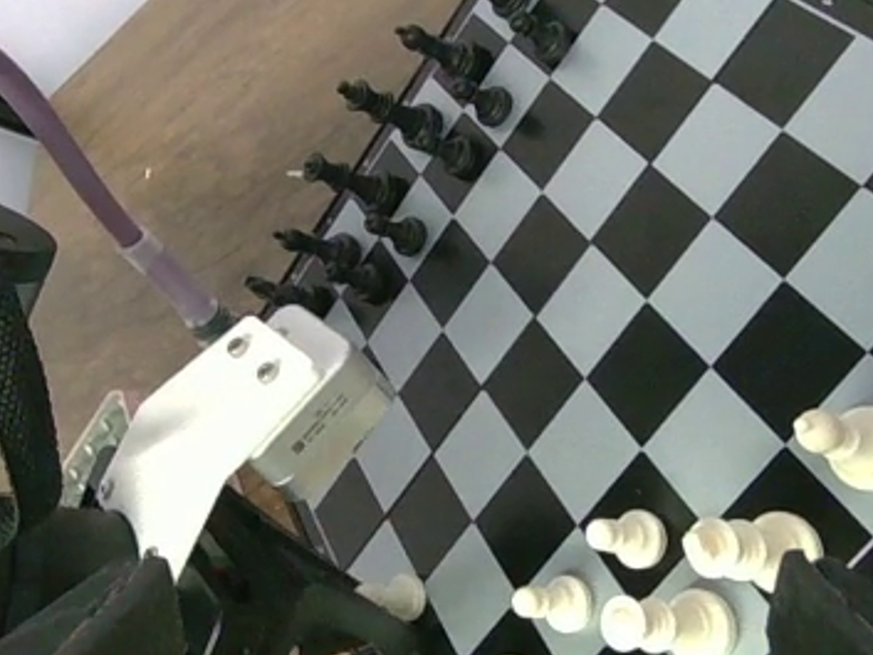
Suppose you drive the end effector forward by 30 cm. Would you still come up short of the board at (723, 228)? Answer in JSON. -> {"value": false}
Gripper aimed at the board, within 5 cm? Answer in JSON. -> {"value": false}
